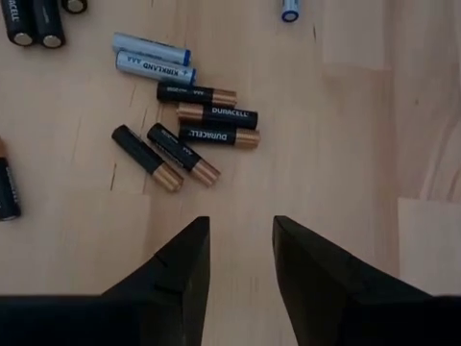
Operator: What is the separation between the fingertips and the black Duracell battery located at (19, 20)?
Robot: about 0.155 metres
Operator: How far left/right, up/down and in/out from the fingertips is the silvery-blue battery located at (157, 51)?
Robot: left by 0.039 metres / up by 0.061 metres / forward by 0.084 metres
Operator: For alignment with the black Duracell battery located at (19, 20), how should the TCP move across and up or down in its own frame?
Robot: left by 0.109 metres / up by 0.076 metres
